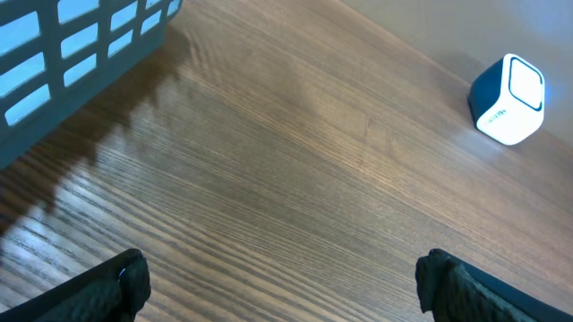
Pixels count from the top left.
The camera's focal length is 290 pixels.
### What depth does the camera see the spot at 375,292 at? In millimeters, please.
233 millimeters.

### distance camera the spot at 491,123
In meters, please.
0.462 meters.

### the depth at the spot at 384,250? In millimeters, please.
259 millimeters.

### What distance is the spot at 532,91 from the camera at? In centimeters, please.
46.0 centimeters.

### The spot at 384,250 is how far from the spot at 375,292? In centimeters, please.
4.0 centimeters.

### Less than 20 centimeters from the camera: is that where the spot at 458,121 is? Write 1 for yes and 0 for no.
0

